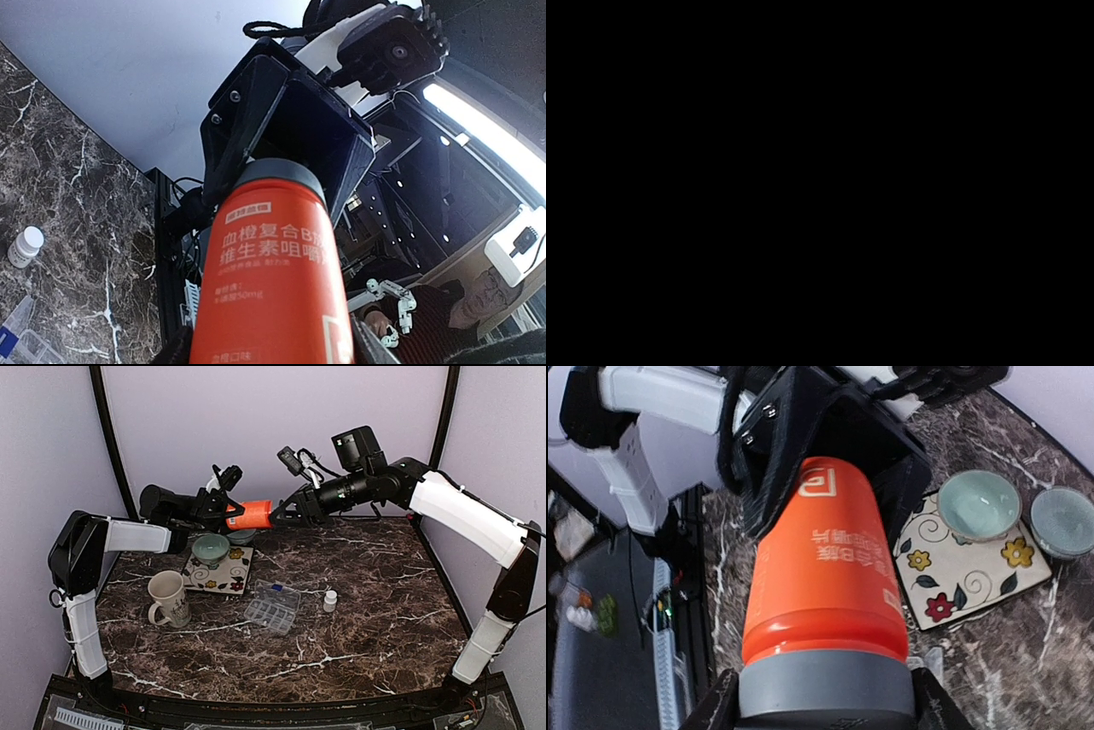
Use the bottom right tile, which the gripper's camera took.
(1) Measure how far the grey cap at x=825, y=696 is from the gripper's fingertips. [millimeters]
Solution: 29 millimetres
